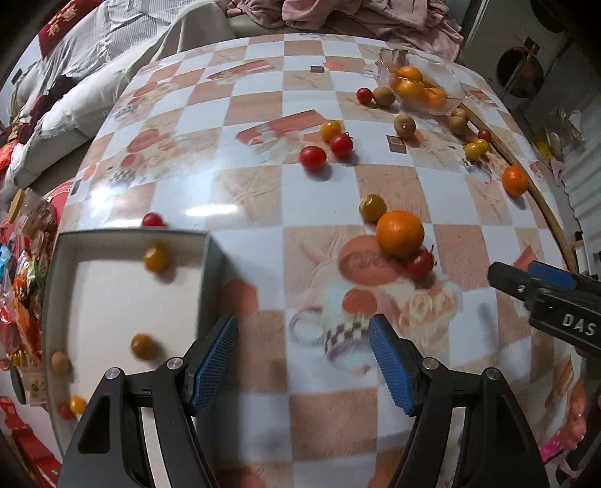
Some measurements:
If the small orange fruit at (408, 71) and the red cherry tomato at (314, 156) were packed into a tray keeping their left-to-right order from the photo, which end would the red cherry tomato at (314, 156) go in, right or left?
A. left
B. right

A

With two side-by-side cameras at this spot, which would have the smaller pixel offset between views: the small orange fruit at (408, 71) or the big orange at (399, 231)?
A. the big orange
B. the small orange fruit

B

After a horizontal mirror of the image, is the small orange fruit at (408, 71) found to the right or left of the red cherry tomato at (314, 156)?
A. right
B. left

B

